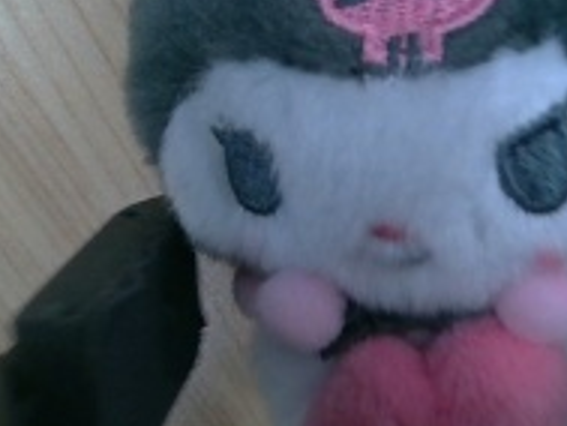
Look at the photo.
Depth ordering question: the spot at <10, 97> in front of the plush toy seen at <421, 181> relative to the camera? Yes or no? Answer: No.
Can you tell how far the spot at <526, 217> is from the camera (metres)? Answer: About 0.058 m.
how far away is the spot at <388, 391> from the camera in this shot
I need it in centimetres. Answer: About 6.1 cm.
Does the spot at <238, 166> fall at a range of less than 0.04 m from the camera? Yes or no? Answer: No.
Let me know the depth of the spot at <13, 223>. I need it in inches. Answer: About 4.9 in.
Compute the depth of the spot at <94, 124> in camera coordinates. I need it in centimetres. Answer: About 11.8 cm.
